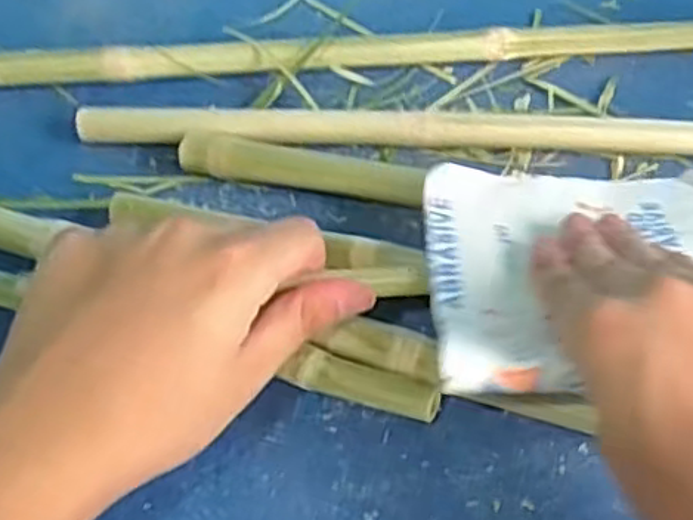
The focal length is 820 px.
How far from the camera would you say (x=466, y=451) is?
0.34 meters

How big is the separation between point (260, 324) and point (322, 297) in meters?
0.03

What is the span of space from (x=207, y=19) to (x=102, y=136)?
0.355ft

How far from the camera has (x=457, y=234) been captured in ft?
1.19

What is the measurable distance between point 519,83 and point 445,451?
0.22m

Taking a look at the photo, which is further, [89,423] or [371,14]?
[371,14]

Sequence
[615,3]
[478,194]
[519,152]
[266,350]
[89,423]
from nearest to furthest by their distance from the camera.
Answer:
1. [89,423]
2. [266,350]
3. [478,194]
4. [519,152]
5. [615,3]

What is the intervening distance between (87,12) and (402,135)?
8.44 inches

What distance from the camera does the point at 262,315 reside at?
1.088 feet

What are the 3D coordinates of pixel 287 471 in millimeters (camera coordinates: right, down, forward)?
(-22, 87, 346)

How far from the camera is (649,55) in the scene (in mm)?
465

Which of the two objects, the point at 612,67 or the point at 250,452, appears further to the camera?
the point at 612,67

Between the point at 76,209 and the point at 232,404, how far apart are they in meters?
0.17

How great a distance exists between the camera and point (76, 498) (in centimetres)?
29.1

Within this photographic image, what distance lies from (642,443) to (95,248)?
0.21 meters

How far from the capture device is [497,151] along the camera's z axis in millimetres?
432

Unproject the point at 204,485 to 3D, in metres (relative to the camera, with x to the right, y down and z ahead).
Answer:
(-0.054, 0.091, 0.346)

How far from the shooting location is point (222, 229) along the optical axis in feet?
1.07

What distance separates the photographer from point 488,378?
0.931ft

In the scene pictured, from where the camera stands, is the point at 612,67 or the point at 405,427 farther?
the point at 612,67

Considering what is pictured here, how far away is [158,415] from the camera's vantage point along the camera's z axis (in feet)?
0.99

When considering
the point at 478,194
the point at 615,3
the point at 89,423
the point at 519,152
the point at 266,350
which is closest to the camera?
the point at 89,423

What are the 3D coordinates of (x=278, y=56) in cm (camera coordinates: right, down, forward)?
(-3.3, -11.0, 47.5)
